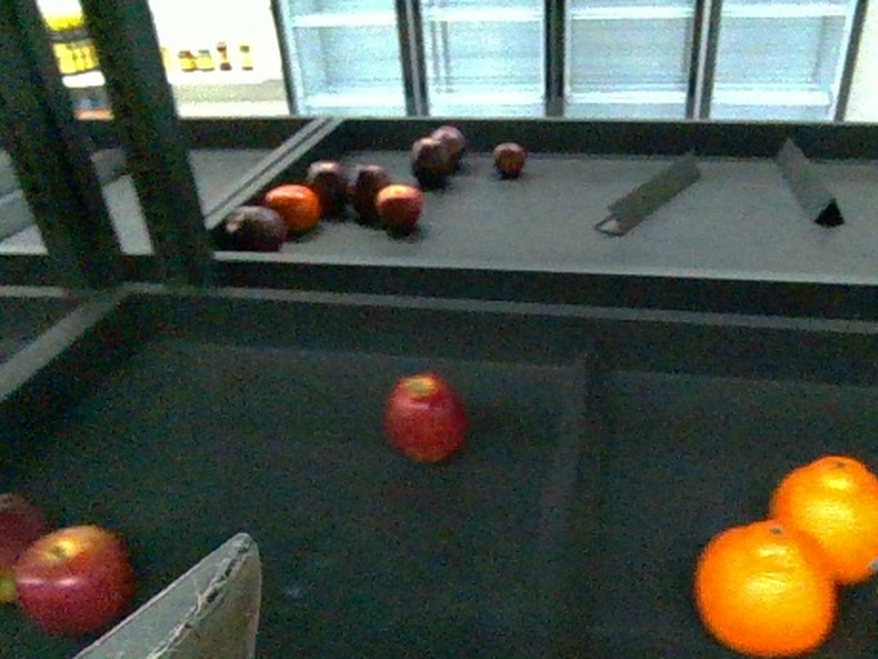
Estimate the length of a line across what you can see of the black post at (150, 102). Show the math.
Physical size ~ 7.1 cm
Edge pixels: (115, 113), (172, 96)
Apparent size = sqrt((172 - 115)**2 + (113 - 96)**2) = 59 px
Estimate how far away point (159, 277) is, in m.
1.10
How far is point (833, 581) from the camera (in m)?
0.58
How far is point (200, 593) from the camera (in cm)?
8.3
